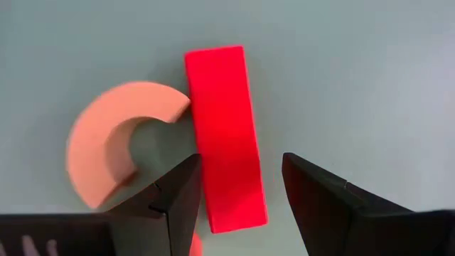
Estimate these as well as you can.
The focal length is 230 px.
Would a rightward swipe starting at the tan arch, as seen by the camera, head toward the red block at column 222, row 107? yes
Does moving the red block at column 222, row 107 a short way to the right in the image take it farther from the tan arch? yes
